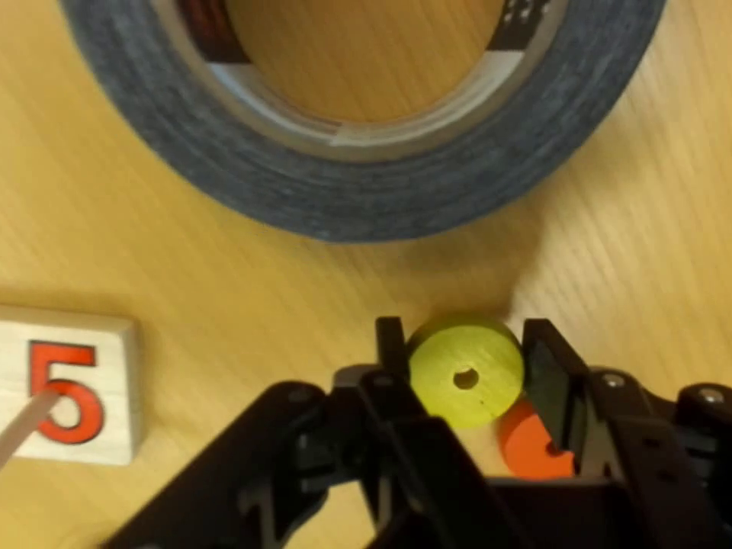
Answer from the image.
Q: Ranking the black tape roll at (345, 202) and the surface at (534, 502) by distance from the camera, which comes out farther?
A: the black tape roll at (345, 202)
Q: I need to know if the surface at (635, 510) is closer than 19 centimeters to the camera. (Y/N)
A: Y
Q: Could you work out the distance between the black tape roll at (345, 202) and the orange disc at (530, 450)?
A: 12.2 centimeters
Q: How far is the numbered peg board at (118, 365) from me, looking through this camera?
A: 18.4 centimeters
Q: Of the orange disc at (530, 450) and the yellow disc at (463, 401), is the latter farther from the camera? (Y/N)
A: N
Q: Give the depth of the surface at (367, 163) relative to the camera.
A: 12.2 centimeters
